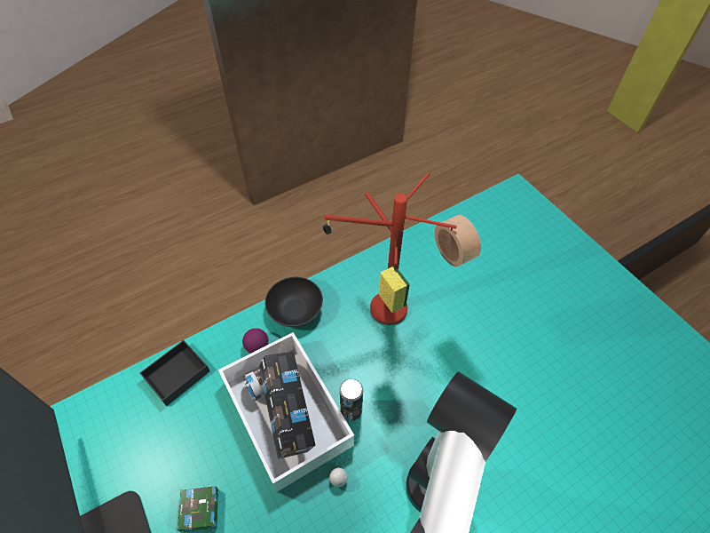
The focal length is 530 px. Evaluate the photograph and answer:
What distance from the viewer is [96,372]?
202.2 cm

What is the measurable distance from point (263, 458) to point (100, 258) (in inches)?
62.30

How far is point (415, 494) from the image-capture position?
1136 millimetres

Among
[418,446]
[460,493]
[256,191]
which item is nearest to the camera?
[460,493]

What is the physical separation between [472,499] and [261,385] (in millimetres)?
630

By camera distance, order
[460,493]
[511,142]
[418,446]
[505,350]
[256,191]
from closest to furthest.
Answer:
[460,493], [418,446], [505,350], [256,191], [511,142]

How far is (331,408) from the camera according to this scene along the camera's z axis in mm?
1249

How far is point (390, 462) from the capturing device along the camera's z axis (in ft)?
3.966

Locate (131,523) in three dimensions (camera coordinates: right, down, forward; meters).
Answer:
(-0.476, 0.548, 1.122)

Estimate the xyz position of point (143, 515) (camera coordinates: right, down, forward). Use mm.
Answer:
(-455, 535, 1131)

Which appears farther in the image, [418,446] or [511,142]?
[511,142]

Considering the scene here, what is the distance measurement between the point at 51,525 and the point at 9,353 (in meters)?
1.467

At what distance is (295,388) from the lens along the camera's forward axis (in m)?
1.181

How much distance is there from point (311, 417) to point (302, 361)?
5.81 inches

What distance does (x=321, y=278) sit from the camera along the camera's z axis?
59.27 inches

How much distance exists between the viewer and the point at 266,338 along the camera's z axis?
4.394 feet

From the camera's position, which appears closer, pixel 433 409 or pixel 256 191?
pixel 433 409

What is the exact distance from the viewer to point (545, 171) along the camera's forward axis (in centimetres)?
267.6

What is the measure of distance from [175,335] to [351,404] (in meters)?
1.185

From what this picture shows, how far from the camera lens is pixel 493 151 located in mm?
2758

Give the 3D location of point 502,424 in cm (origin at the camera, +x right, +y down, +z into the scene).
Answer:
(21.4, 22.8, 76.0)

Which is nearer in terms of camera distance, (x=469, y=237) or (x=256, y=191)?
(x=469, y=237)

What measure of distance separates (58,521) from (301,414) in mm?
480
